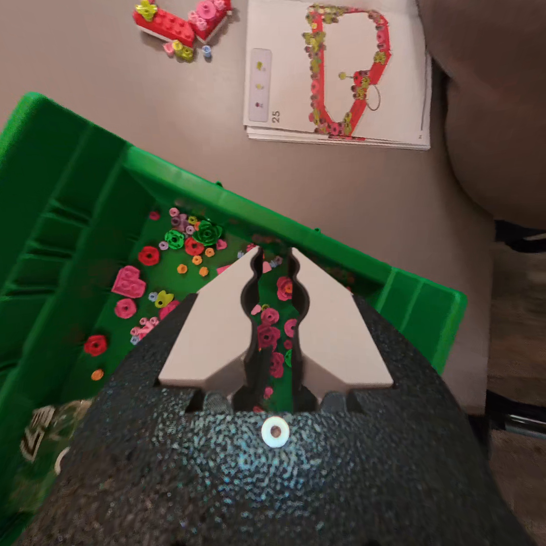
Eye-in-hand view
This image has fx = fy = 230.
The surface at <359, 156> is how far from the camera in centimeters? A rough figure will do. Answer in JSON. -> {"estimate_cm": 21}
Distance from the surface at <512, 172> to the surface at <374, 242> in centimeters? A rough figure will do. Answer in JSON. -> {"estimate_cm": 11}
Which has the larger distance to the camera, the surface at <115, 376> or the surface at <512, 172>? Answer in JSON. -> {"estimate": "surface at <512, 172>"}
how far apart the surface at <444, 538> and the surface at <359, 156>
(Unit: centimeters) A rough figure will do. Answer in JSON. -> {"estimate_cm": 24}
